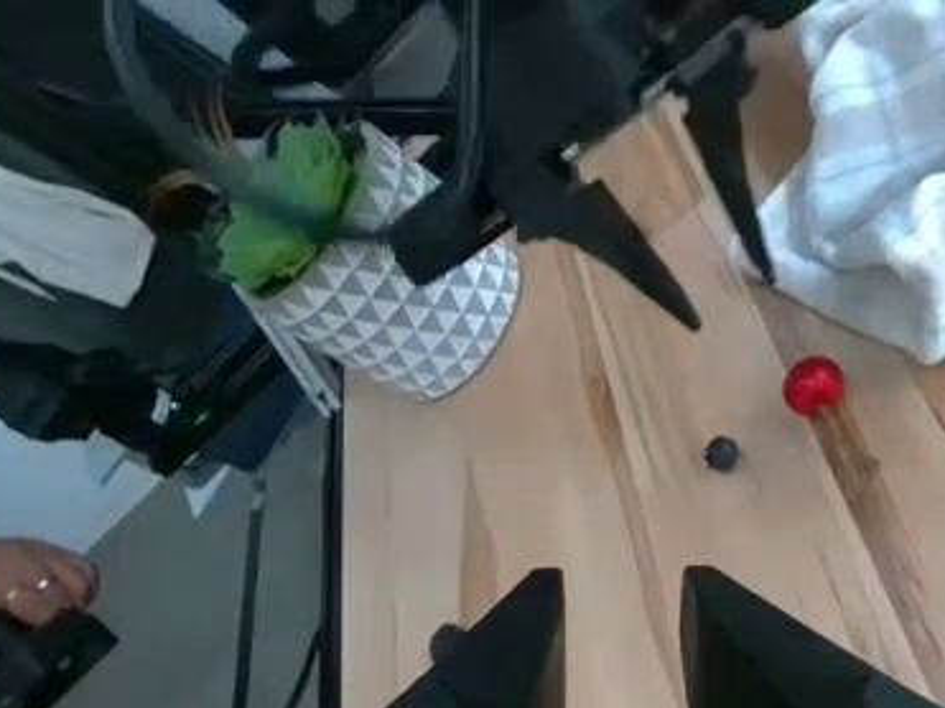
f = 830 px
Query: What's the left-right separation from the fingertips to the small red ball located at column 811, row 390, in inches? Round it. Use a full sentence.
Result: Laterally, the small red ball located at column 811, row 390 lies away from the gripper tips by 4in right.
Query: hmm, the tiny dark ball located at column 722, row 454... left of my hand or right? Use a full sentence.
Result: The tiny dark ball located at column 722, row 454 lies to the gripper's right.
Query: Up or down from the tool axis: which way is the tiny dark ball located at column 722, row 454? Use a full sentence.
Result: To aim directly at the tiny dark ball located at column 722, row 454, the end effector must shift, in its own frame, down.
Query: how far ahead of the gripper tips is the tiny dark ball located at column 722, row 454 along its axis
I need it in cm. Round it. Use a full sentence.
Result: Only counting the approach direction, the tiny dark ball located at column 722, row 454 is forward of the fingertip plane by 25cm.
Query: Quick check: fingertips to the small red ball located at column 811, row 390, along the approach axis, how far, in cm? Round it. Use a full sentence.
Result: Along the tool axis, the small red ball located at column 811, row 390 sits beyond the tool tip by 23cm.
